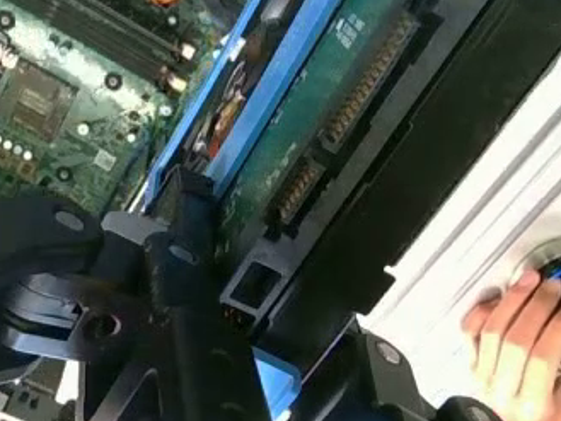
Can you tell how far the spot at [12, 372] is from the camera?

The camera sees the spot at [12, 372] at a depth of 10.4 cm.

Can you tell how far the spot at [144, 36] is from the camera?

The camera sees the spot at [144, 36] at a depth of 41.6 cm.

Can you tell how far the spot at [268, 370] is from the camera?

The camera sees the spot at [268, 370] at a depth of 13.0 cm.

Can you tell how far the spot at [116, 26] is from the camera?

The camera sees the spot at [116, 26] at a depth of 41.4 cm.

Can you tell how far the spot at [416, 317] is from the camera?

The camera sees the spot at [416, 317] at a depth of 56.6 cm.

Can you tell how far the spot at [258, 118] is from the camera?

The camera sees the spot at [258, 118] at a depth of 15.4 cm.

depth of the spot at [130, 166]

Measured from the camera, the spot at [130, 166] is 46.3 cm away.

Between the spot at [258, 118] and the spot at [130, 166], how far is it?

The straight-line distance between the spot at [130, 166] and the spot at [258, 118] is 32.4 cm.

